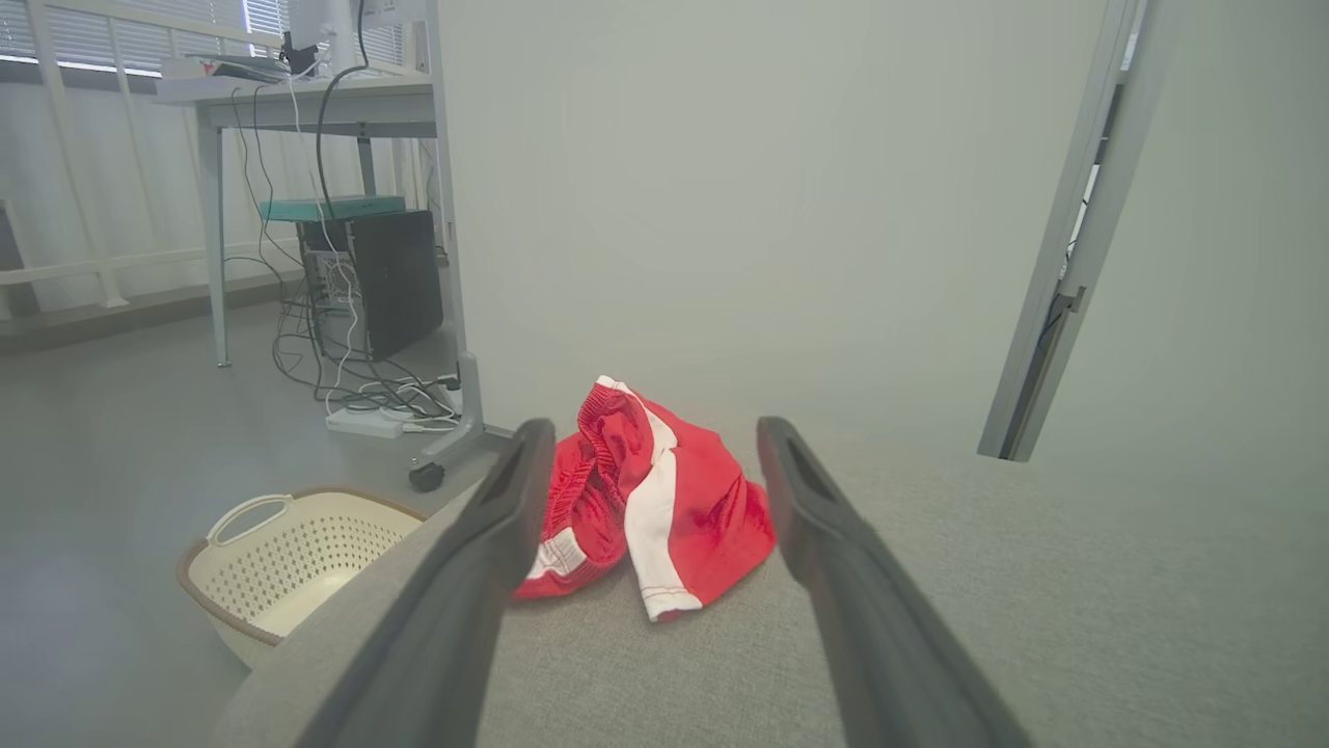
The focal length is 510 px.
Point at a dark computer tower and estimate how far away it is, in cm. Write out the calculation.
Location: (371, 276)
Edge pixels: (364, 216), (379, 359)
Size in pixels = sqrt((379 - 364)^2 + (359 - 216)^2) = 144 px
True size ≈ 45.2 cm
Distance = focal length * true size / size in pixels = 510 * 45.2 / 144 = 160.1 cm
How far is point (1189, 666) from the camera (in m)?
0.251
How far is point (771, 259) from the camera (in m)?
0.766
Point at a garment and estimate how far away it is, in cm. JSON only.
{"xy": [657, 502], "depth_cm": 32.3}
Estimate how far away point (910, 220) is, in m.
0.678
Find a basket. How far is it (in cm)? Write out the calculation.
Location: (261, 575)
Edge pixels: (208, 617), (355, 491)
Size in pixels = sqrt((355 - 208)^2 + (617 - 491)^2) = 194 px
True size ≈ 24.7 cm
Distance = focal length * true size / size in pixels = 510 * 24.7 / 194 = 64.9 cm
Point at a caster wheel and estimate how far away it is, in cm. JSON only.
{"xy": [427, 476], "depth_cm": 103.7}
